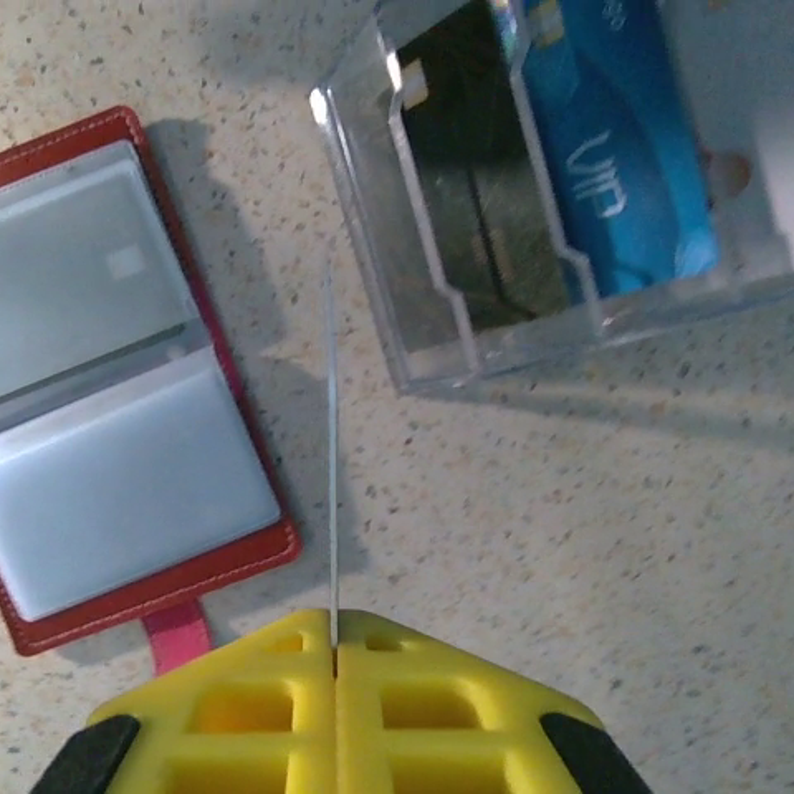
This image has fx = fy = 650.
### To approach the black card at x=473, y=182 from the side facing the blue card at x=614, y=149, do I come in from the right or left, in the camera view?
right

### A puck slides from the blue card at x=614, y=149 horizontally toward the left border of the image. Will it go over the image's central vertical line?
yes

